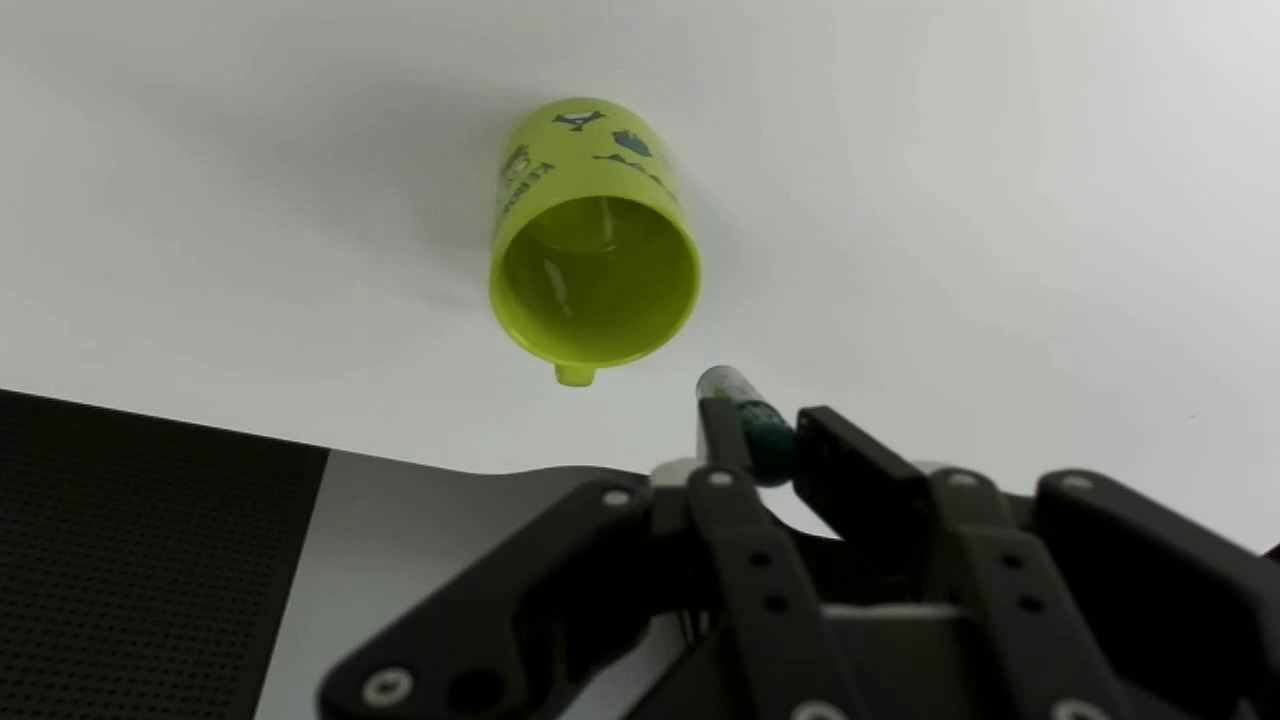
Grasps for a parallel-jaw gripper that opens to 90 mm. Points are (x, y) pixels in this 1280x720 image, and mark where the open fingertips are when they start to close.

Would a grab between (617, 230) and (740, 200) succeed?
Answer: Yes

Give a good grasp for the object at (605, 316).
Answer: [[477, 212], [699, 198]]

